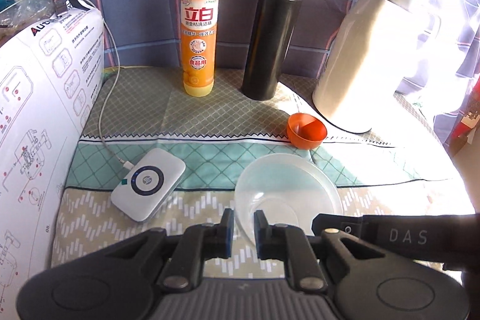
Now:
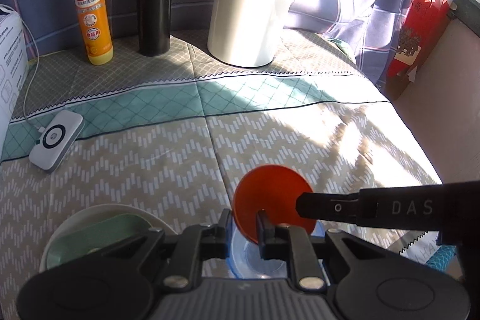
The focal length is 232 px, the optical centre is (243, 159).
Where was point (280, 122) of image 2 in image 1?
[382, 201]
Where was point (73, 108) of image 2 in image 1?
[169, 147]
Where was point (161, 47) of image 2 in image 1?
[268, 92]
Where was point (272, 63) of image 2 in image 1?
[372, 129]
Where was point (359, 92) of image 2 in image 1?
[441, 169]
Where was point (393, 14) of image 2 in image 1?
[467, 79]
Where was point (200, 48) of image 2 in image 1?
[305, 100]
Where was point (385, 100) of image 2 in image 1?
[458, 176]
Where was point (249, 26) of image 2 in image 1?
[366, 93]
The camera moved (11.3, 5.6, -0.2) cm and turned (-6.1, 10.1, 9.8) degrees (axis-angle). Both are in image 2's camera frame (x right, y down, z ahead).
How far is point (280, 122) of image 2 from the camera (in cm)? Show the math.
Match in image 1: (382, 201)
Lens distortion: too large to triangulate
Depth by eye ~ 36.6 cm
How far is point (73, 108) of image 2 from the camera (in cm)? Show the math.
Match in image 1: (169, 147)
Lens distortion: too large to triangulate
Depth by eye ~ 30.1 cm
